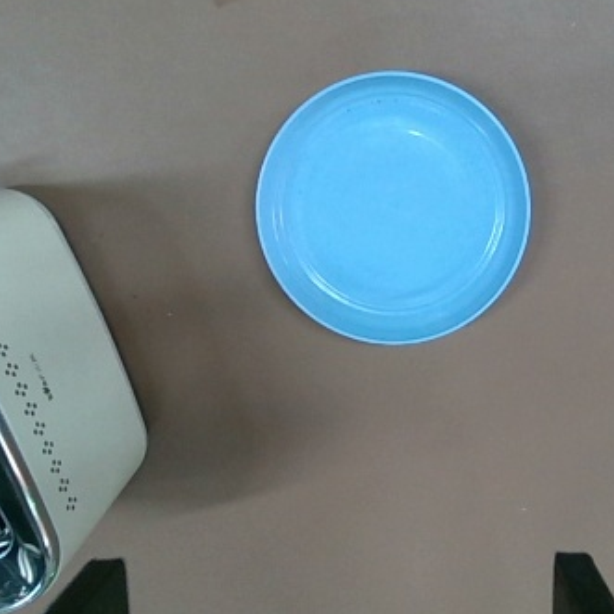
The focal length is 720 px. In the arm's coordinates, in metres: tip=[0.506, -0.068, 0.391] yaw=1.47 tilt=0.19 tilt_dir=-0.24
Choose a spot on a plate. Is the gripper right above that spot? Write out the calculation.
Plate: at (392, 208)
Going straight down, the gripper lands at: (391, 241)
Gap right in the picture ≈ 0.000 m
Gap up in the picture ≈ 0.025 m
Picture right, in the arm's axes = (cos(yaw), sin(yaw)) = (cos(1.47), sin(1.47)) = (0.101, 0.995)
Picture up, in the arm's axes = (-sin(yaw), cos(yaw)) = (-0.995, 0.101)
Move = gap right × picture right + gap up × picture up = 0.000 × (0.101, 0.995) + 0.025 × (-0.995, 0.101) = (-0.025, 0.003) m
New position = tip + move = (0.506, -0.068) + (-0.025, 0.003) = (0.481, -0.065) m
Length of the move = √((-0.025)² + 0.003²) = 0.025 m
Lined up (within 0.02 m)? 0.025 ≥ 0.02, so no
